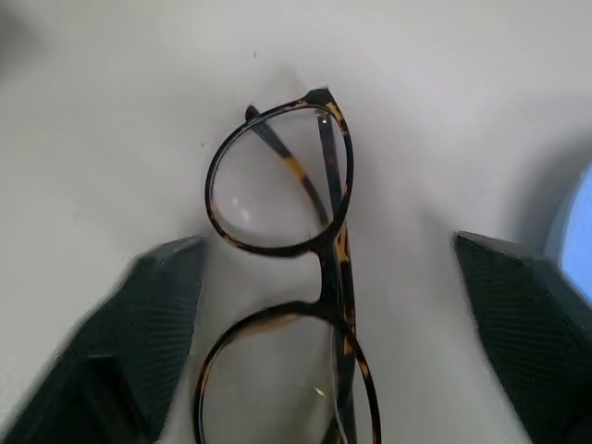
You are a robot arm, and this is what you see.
Point column 559, row 348 and point column 250, row 246: which of them is farther from the lens? Answer in a sentence. -> Of point column 559, row 348 and point column 250, row 246, the more remote from the camera is point column 250, row 246.
What's the camera's distance to point column 246, row 215? Roughly is fine. Answer in a sentence. -> Seen from the camera, point column 246, row 215 lies at a depth of 117mm.
Please give distance of point column 138, row 262 from point column 145, row 324. Roughly is fine. Answer in a sentence. -> The straight-line distance between point column 138, row 262 and point column 145, row 324 is 14mm.
How far from point column 559, row 348 is point column 462, row 255? Roughly is fine. Answer in a sentence. -> Point column 462, row 255 and point column 559, row 348 sit about 37mm from each other.
What distance is point column 145, row 324 from the camera at? Roughly is fine. Answer in a sentence. -> The z-distance from the camera to point column 145, row 324 is 66mm.
